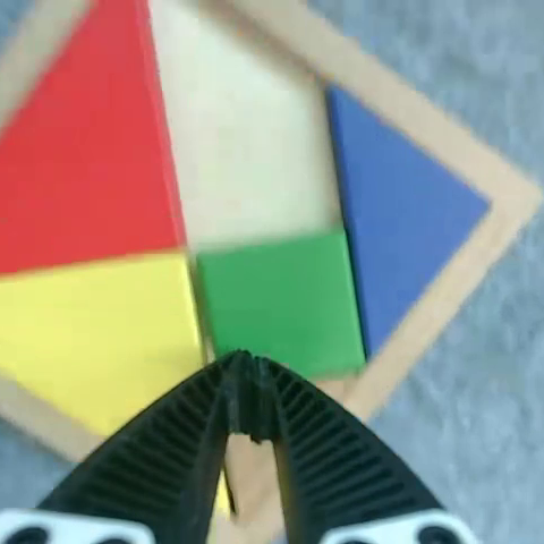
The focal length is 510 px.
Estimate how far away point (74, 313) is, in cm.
11.3
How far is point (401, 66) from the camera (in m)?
0.119
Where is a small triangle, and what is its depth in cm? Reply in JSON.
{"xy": [410, 212], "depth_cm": 11.4}
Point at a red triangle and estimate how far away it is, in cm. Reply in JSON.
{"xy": [73, 186], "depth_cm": 10.9}
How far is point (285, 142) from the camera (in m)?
0.117
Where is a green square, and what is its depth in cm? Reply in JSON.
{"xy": [279, 300], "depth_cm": 11.4}
